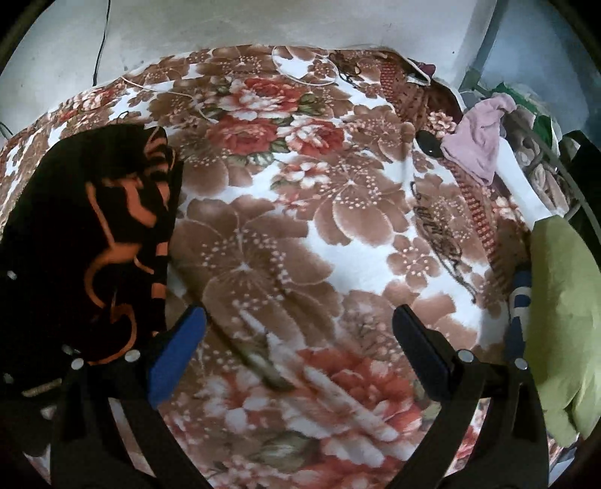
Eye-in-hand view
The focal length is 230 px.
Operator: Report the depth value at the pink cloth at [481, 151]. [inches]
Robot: Depth: 17.7 in.
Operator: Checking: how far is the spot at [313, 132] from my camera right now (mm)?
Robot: About 410 mm.
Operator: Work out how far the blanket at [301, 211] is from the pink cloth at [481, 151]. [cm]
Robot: 55.2 cm or so.
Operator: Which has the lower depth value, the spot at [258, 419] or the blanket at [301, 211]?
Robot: Going with the spot at [258, 419].
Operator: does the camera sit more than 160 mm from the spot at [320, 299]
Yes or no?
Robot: Yes.
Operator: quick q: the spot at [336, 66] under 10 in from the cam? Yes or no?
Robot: No.
